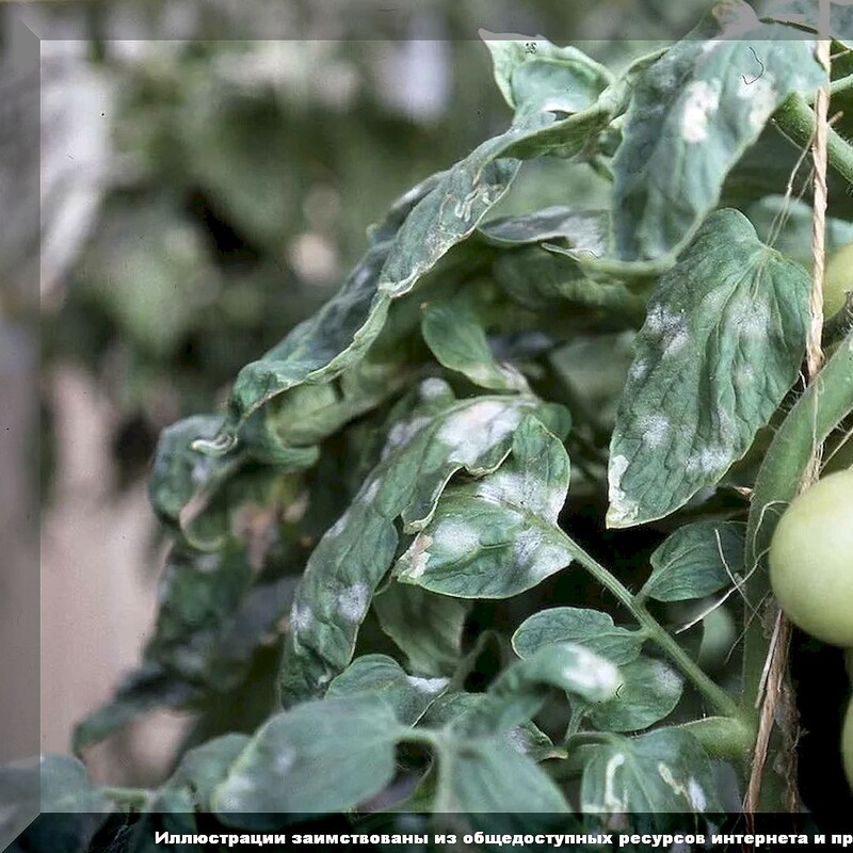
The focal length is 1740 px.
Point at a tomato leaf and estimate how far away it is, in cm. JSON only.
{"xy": [704, 369], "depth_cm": 48.5}
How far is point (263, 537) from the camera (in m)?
0.64
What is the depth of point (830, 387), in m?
0.47
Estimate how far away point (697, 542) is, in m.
0.50
